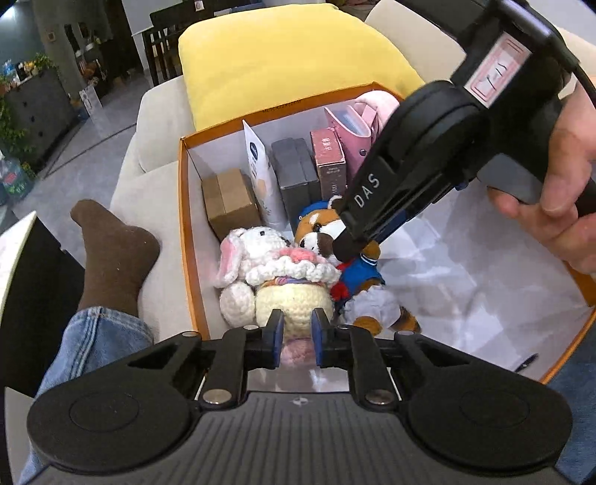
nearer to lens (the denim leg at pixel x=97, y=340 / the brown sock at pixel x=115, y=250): the denim leg
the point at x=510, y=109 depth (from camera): 2.9in
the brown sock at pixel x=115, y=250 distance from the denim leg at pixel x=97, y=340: 6.0in
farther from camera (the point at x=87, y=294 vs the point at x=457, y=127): the point at x=87, y=294
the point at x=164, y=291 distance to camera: 11.7in
